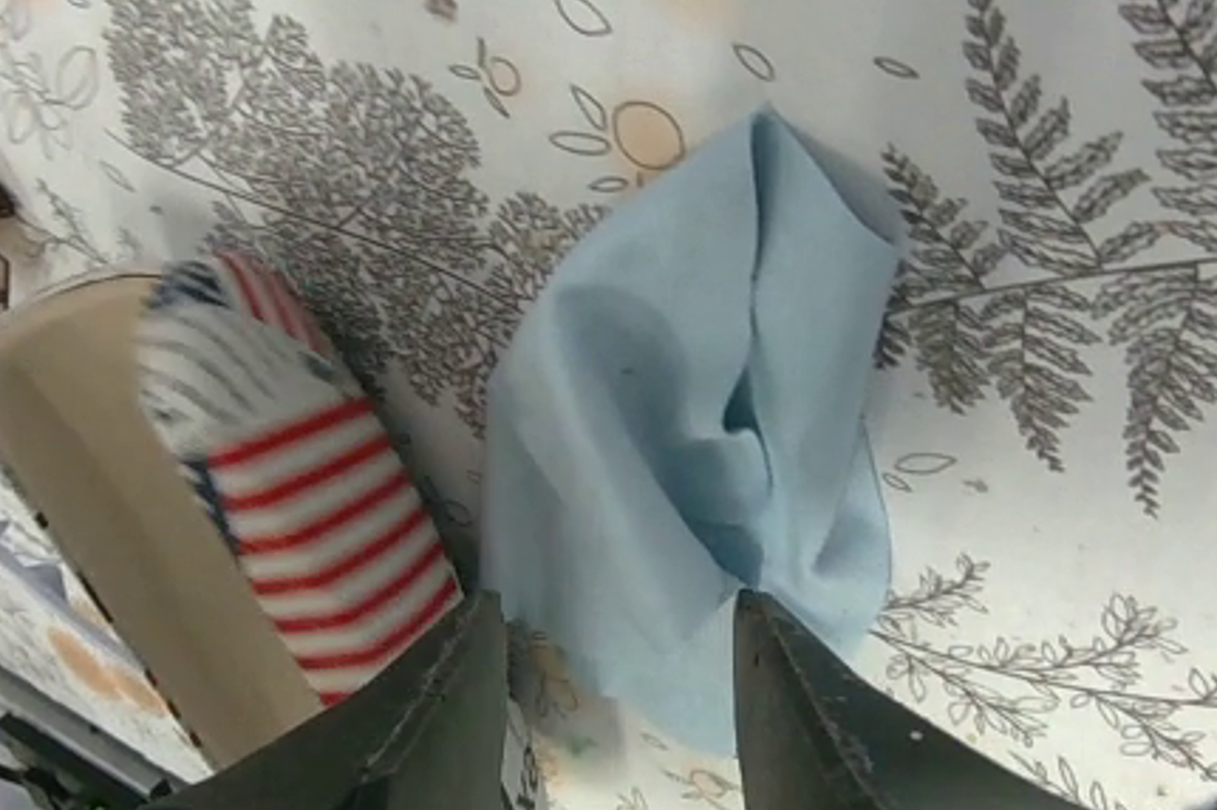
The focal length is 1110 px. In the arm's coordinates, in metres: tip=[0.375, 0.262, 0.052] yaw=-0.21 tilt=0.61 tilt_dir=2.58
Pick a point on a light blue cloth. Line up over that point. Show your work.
Light blue cloth: at (680, 463)
Going straight down, the gripper lands at: (743, 477)
Gap right in the image ≈ -0.009 m
Gap up in the image ≈ 0.001 m
Image right, in the arm's axes = (cos(yaw), sin(yaw)) = (cos(-0.21), sin(-0.21)) = (0.978, -0.208)
Image up, in the arm's axes = (-sin(yaw), cos(yaw)) = (0.208, 0.978)
Move = gap right × image right + gap up × image up = -0.009 × (0.978, -0.208) + 0.001 × (0.208, 0.978) = (-0.009, 0.003) m
Goal = tip + move = (0.375, 0.262) + (-0.009, 0.003) = (0.366, 0.265) m
Length of the move = √((-0.009)² + 0.003²) = 0.009 m
Lined up before moving (within 0.02 m)? 0.009 < 0.02, so yes
